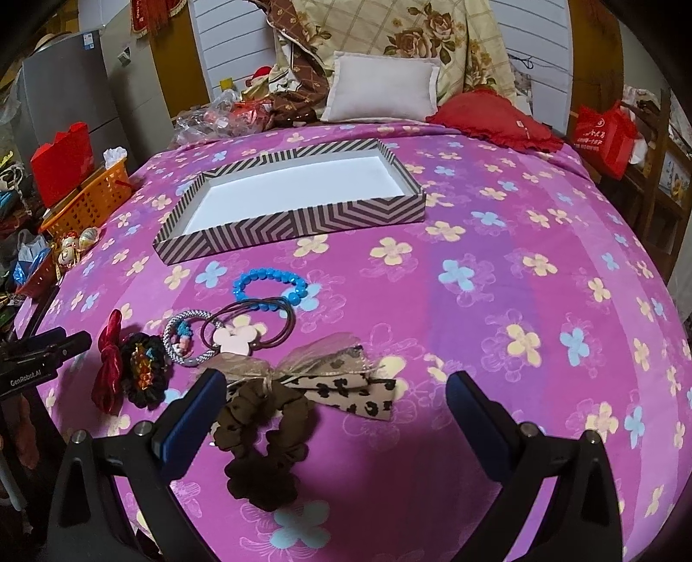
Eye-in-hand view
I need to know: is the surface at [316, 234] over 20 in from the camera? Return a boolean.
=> False
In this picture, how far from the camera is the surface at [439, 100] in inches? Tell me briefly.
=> Maybe 28.4 in.
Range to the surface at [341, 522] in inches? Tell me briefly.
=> About 4.4 in.
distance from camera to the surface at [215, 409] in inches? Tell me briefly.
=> 3.6 in from the camera.
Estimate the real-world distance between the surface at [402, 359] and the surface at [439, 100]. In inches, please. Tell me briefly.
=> approx 39.3 in
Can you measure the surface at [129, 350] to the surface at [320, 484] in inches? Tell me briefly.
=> Somewhere around 7.9 in.
